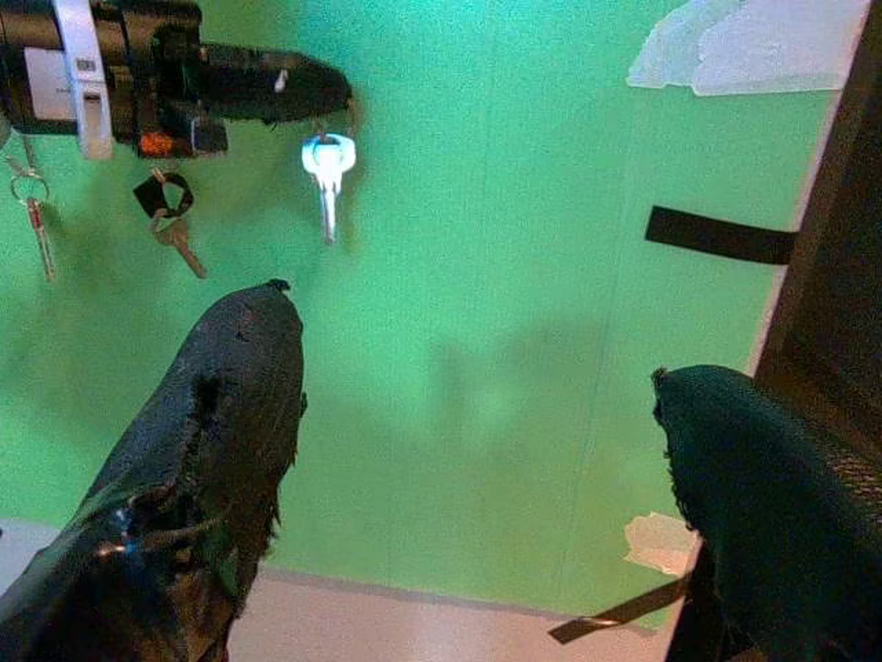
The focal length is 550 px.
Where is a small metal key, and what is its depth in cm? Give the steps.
Location: (328, 155)
Edges: (328, 134), (328, 243)
Size in pixels = 243 - 134 = 109 px
Actual size ~ 5.7 cm
Distance = focal length * actual size / size in pixels = 550 * 5.7 / 109 = 28.8 cm
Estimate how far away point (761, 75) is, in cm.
24.3
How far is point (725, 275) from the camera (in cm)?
27.8
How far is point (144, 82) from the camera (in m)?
0.20
